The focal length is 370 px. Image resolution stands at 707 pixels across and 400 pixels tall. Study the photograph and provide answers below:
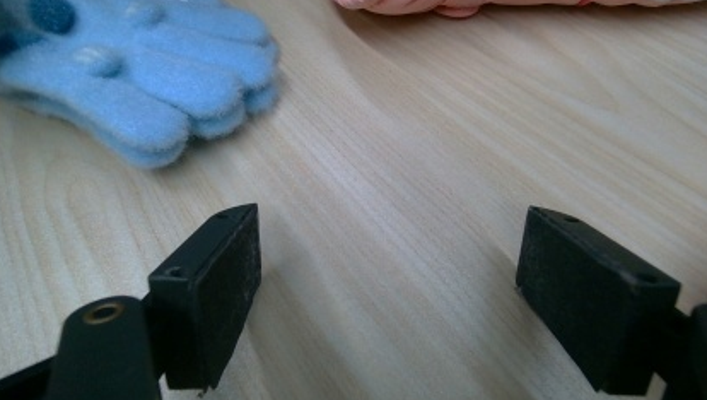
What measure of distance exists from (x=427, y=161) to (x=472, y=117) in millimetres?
27

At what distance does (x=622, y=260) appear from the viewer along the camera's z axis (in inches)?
2.56

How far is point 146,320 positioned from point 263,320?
42mm

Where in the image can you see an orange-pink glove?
(504, 0)

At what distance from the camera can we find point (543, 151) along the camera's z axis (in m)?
0.128

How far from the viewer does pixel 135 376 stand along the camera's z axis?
4.5cm

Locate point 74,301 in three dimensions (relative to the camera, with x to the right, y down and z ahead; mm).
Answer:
(-77, 28, 102)

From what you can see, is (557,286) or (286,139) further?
(286,139)

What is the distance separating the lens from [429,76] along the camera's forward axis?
0.146 m

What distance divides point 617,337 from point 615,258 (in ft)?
0.044

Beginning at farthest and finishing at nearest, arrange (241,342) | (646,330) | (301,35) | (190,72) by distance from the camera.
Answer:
(301,35), (190,72), (241,342), (646,330)

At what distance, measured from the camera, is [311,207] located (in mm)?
116

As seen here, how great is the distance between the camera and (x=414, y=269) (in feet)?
0.349

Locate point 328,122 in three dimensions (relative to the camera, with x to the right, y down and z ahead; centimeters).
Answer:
(-0.9, -2.8, 13.4)

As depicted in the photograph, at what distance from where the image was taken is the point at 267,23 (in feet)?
0.530

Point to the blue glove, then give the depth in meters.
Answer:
(137, 72), 0.118 meters

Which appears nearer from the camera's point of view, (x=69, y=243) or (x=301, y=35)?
(x=69, y=243)

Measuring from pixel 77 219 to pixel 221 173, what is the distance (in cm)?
4.5

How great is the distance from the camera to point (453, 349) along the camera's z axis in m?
0.096
